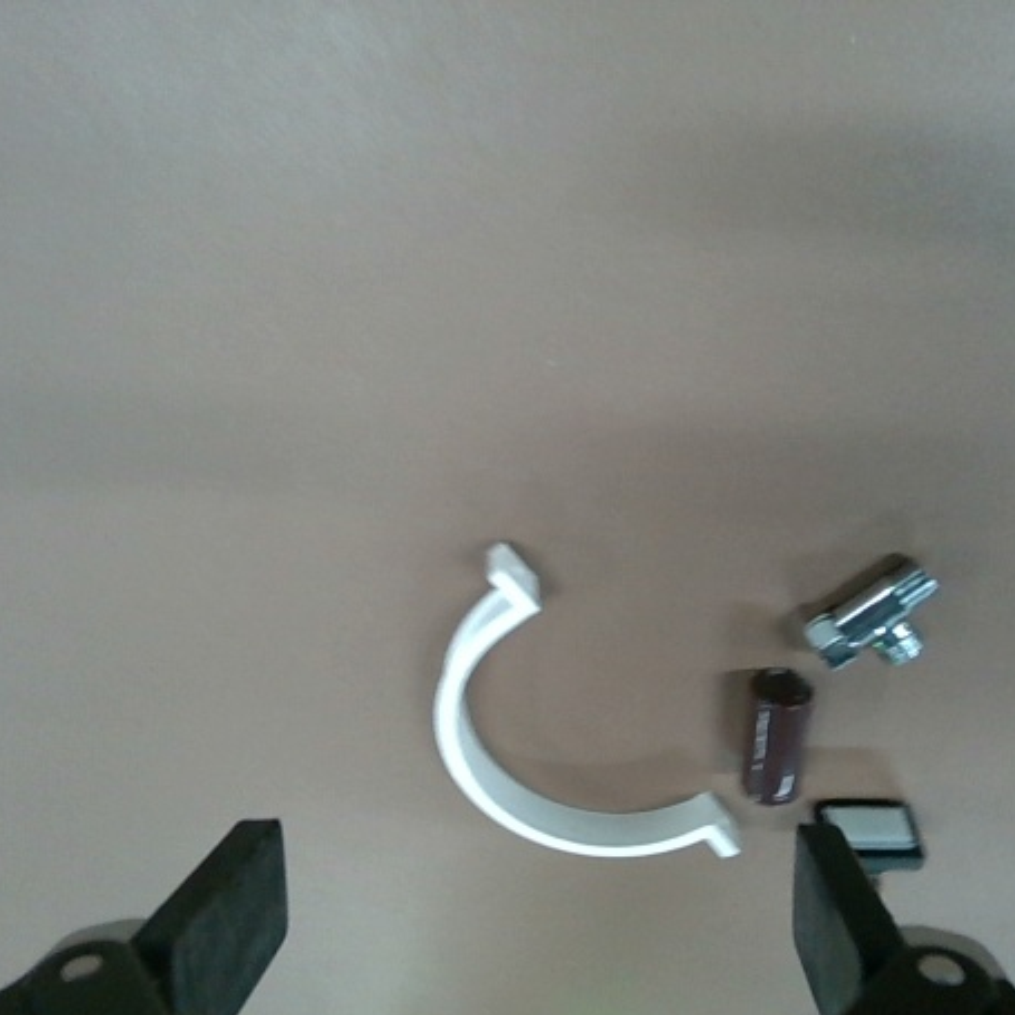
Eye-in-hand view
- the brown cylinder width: 0.027 m
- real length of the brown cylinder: 0.067 m
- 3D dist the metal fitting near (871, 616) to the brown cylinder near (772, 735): 0.072 m
